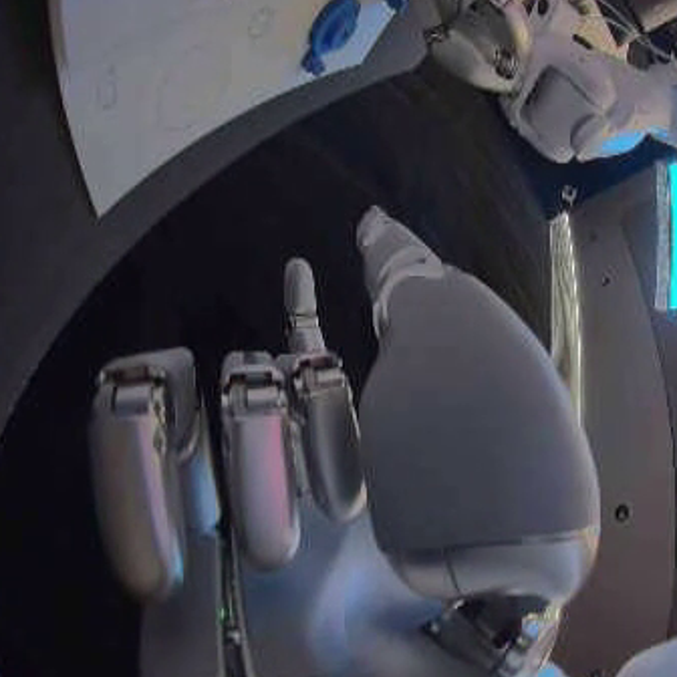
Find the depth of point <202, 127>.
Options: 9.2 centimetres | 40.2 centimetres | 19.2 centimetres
19.2 centimetres
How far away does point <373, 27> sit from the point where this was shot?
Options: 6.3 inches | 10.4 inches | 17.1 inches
10.4 inches
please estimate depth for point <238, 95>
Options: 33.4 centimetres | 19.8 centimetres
19.8 centimetres
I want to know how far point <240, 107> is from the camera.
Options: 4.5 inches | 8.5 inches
8.5 inches
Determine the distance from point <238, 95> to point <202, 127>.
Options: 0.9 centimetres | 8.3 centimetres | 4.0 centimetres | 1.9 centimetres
4.0 centimetres
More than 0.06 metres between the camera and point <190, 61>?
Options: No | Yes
Yes
